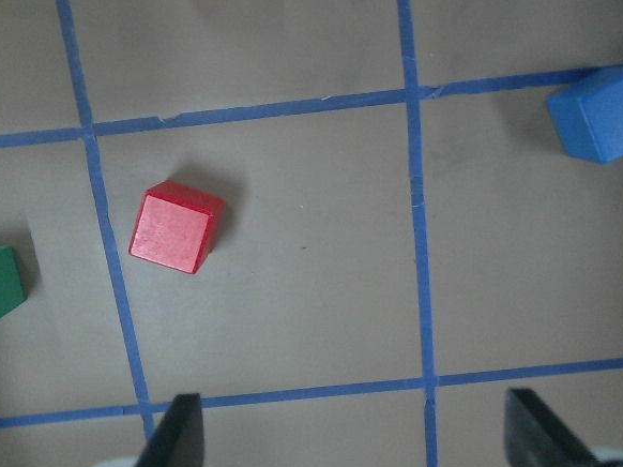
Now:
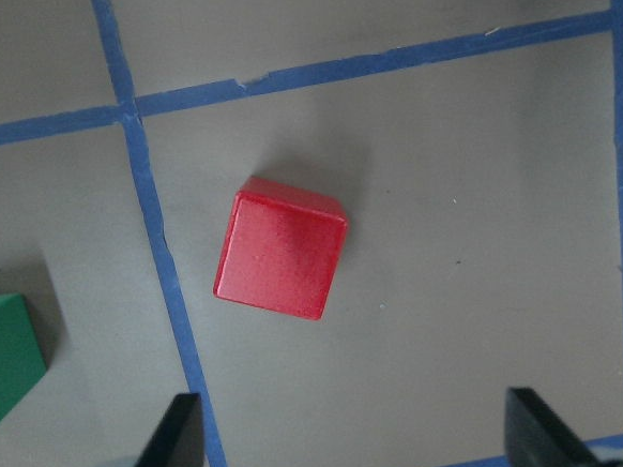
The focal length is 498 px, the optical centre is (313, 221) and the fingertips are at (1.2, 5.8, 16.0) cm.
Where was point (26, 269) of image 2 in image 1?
[15, 230]
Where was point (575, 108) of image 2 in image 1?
[382, 151]
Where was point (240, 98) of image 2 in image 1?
[161, 128]
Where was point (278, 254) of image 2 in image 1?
[170, 232]
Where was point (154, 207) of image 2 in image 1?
[102, 195]
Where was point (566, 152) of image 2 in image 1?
[376, 180]
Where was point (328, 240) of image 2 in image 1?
[202, 226]
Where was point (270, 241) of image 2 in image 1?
[165, 223]
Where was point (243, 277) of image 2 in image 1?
[147, 245]
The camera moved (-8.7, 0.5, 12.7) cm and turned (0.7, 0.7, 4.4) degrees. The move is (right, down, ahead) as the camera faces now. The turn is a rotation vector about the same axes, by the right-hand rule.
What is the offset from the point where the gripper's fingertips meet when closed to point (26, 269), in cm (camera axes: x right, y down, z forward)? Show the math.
Match in image 1: (15, 230)
Lens distortion: small
Without the rotation = (15, 230) rotated by (-0.7, -0.7, -4.4) degrees = (8, 259)
Disparity in x = 8 − 26 = -18 px
Pixels from centre = 8 − 313 = -305 px
Depth = (focal length × move right − pixels from centre × move ahead) / disparity = (498 × (-8.7) − (-305) × 12.7) / (-18) = (-4332.6 − (-3873.5)) / (-18) = -459.1 / (-18) = 25.5 cm
Right of the camera = (x − centre x) × depth / focal length = (26 − 313) × 25.5 / 498 = -14.7 cm
Down from the camera = (y − centre y) × depth / focal length = (269 − 221) × 25.5 / 498 = 2.5 cm
From the fingertips = (right, down, depth) − fingertips = (-14.7, 2.5, 25.5) − (1.2, 5.8, 16.0) = (-15.9, -3.3, 9.5) cm
Would the fingertips close on that exact spot? no
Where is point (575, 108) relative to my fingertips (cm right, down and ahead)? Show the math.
Match in image 1: (382, 151)
Lens distortion: small
Without the rotation = (382, 151) rotated by (-0.7, -0.7, -4.4) degrees = (370, 152)
Disparity in x = 370 − 575 = -205 px
Pixels from centre = 370 − 313 = 57 px
Depth = (focal length × move right − pixels from centre × move ahead) / disparity = (498 × (-8.7) − 57 × 12.7) / (-205) = (-4332.6 − 723.9) / (-205) = -5056.5 / (-205) = 24.7 cm
Right of the camera = (x − centre x) × depth / focal length = (575 − 313) × 24.7 / 498 = 13.0 cm
Down from the camera = (y − centre y) × depth / focal length = (108 − 221) × 24.7 / 498 = -5.6 cm
From the fingertips = (right, down, depth) − fingertips = (13.0, -5.6, 24.7) − (1.2, 5.8, 16.0) = (11.8, -11.4, 8.7) cm
Would the fingertips close on that exact spot? no
